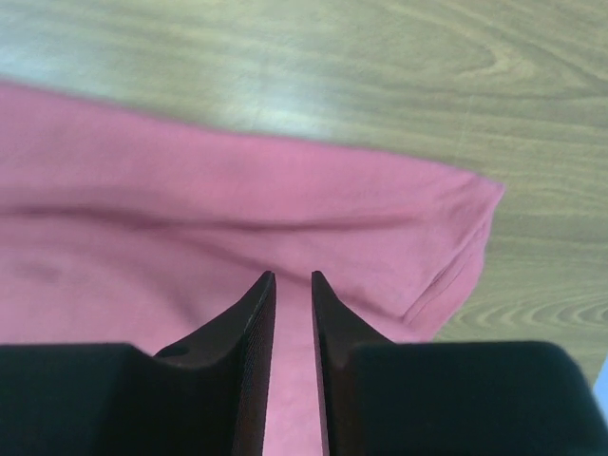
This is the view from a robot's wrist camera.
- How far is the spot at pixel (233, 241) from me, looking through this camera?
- 19.2 centimetres
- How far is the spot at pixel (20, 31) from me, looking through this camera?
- 14.1 centimetres
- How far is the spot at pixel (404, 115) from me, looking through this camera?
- 19.9 centimetres
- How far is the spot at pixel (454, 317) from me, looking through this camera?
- 25.8 centimetres
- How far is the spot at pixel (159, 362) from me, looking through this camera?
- 4.2 centimetres
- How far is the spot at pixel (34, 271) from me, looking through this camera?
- 16.9 centimetres
